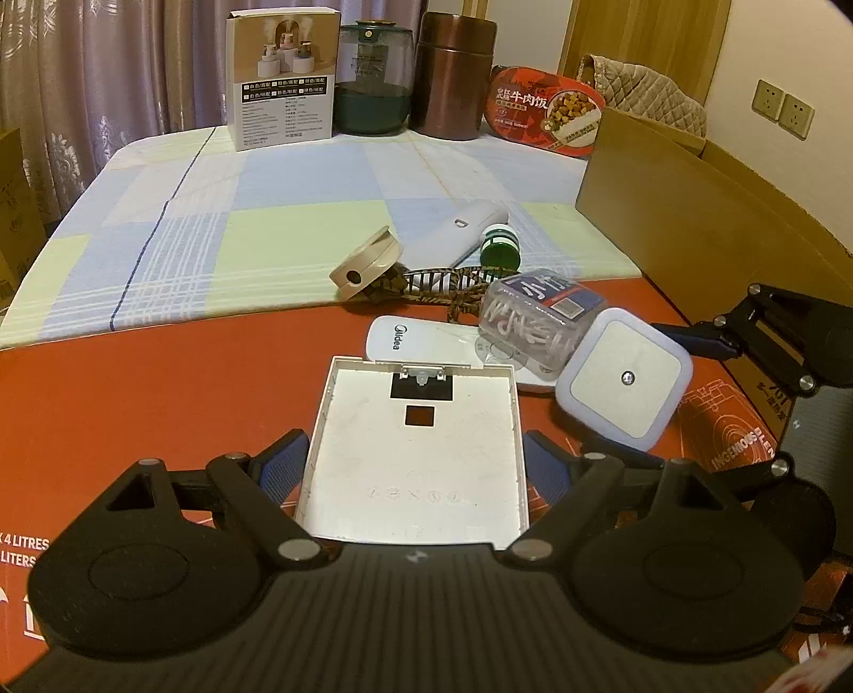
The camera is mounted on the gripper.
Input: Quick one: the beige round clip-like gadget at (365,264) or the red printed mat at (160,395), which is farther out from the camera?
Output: For the red printed mat at (160,395) versus the beige round clip-like gadget at (365,264), the deeper object is the beige round clip-like gadget.
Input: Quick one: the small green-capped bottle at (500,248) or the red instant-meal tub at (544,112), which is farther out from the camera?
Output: For the red instant-meal tub at (544,112) versus the small green-capped bottle at (500,248), the deeper object is the red instant-meal tub.
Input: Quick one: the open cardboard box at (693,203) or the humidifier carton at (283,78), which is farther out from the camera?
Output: For the humidifier carton at (283,78) versus the open cardboard box at (693,203), the deeper object is the humidifier carton.
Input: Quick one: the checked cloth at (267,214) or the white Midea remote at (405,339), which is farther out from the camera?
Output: For the white Midea remote at (405,339) versus the checked cloth at (267,214), the deeper object is the checked cloth.
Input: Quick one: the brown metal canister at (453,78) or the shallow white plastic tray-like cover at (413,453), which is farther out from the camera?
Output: For the shallow white plastic tray-like cover at (413,453) versus the brown metal canister at (453,78), the deeper object is the brown metal canister.
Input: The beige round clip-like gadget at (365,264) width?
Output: Side to side, the width of the beige round clip-like gadget at (365,264) is about 2.2 centimetres.
